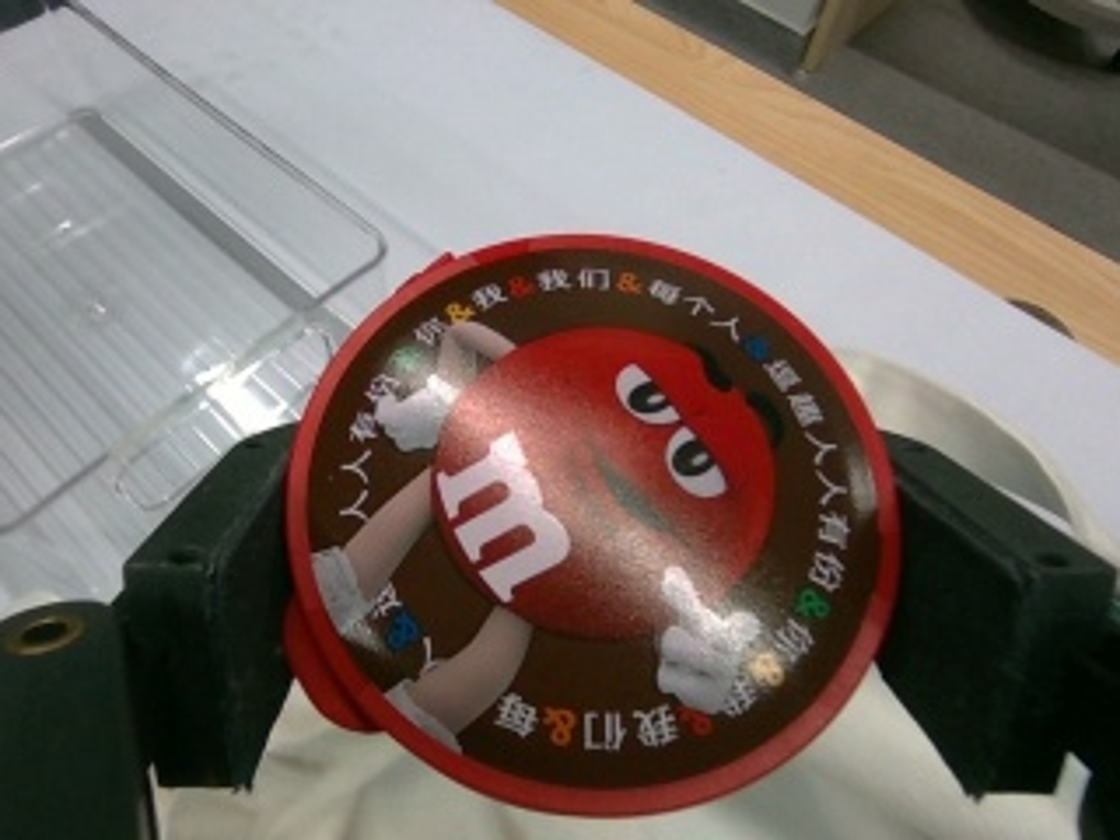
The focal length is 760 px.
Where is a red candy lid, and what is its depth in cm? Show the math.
Location: (593, 533)
Opposite edges: (288, 525), (897, 525)
Apparent size = 897 - 288 = 609 px
Actual size: about 6.1 cm
Distance from the camera = focal length * actual size / apparent size = 760 * 6.1 / 609 = 7.6 cm
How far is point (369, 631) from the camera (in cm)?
7.3
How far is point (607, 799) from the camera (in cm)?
6.8
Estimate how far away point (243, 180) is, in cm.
39.0
